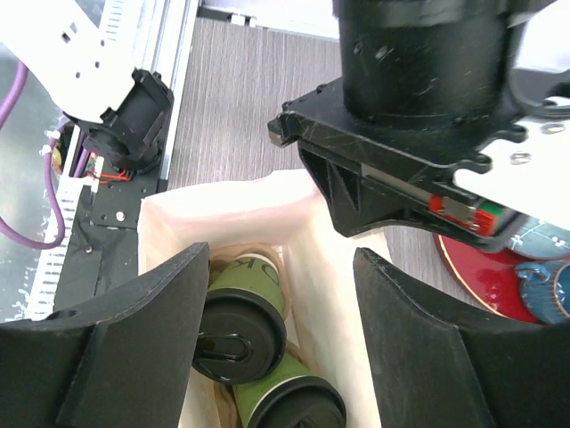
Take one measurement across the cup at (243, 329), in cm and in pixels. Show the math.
Actual size ≈ 12.8 cm
Edge pixels: (233, 384), (259, 255)
Size in the image = √((259 − 233)² + (384 − 255)²) = 132 px
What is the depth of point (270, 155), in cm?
48.8
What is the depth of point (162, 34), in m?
0.507
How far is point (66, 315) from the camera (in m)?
0.075
